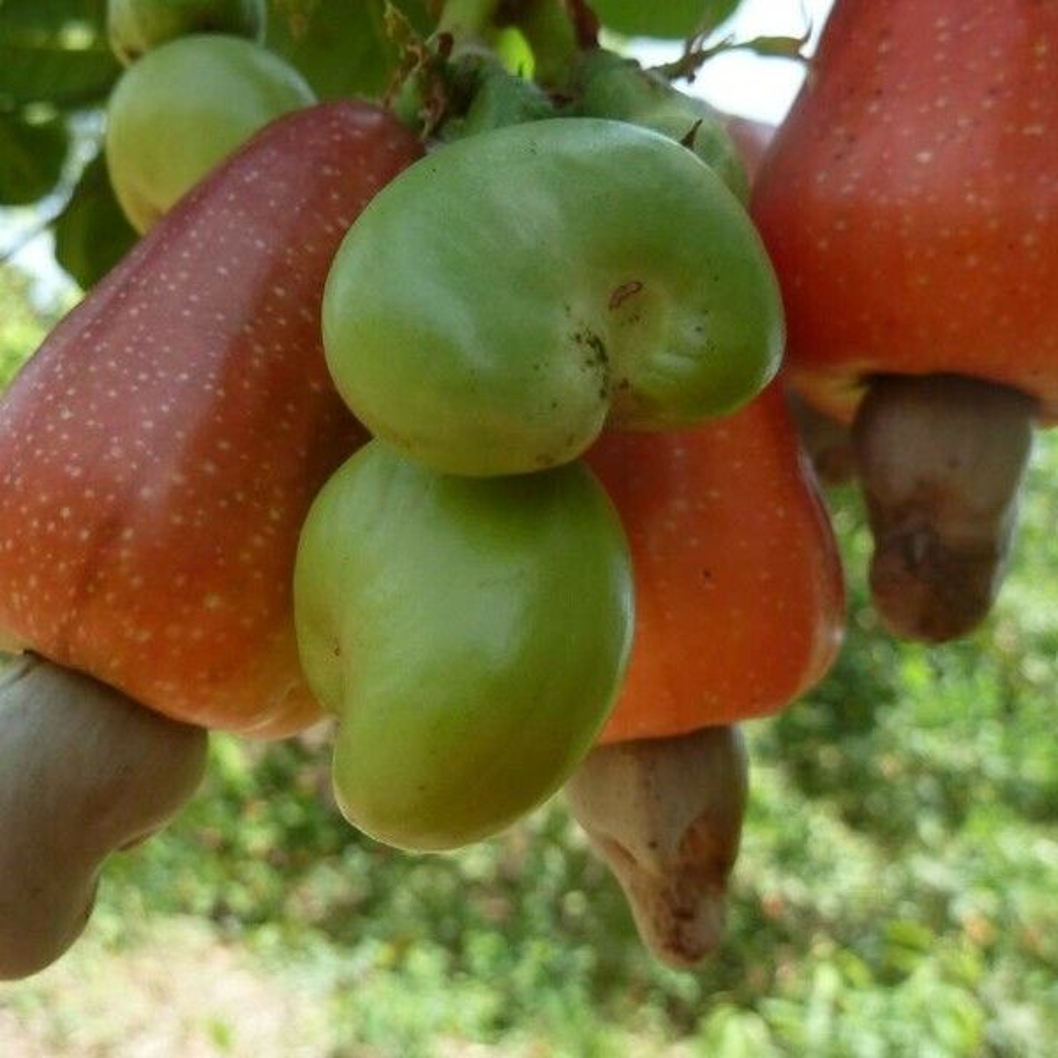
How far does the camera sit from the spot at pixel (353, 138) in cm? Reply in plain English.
Looks like 28.7 centimeters.
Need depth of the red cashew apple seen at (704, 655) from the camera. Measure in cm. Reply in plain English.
It's 29.0 centimeters away.
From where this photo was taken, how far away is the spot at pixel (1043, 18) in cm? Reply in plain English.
Its depth is about 27.7 centimeters.
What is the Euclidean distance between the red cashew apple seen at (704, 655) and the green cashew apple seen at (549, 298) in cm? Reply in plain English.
The distance is about 7.7 centimeters.
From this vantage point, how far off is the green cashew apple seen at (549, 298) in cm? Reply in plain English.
Its depth is about 22.4 centimeters.
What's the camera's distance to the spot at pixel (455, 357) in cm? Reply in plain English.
Looks like 22.2 centimeters.
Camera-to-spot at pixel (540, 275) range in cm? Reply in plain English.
The depth is 22.4 centimeters.
